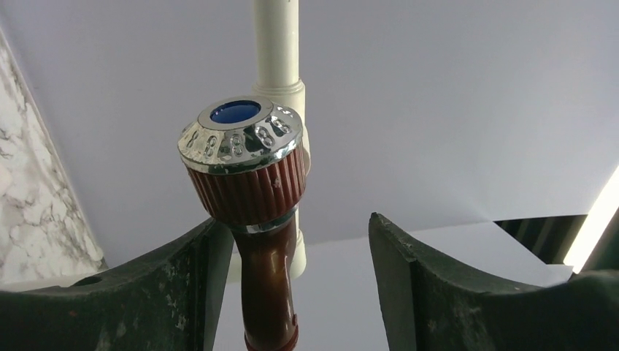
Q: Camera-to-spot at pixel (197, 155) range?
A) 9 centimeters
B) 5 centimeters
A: A
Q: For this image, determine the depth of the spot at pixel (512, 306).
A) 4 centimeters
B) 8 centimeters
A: A
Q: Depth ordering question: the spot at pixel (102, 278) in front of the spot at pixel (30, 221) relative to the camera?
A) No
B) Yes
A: B
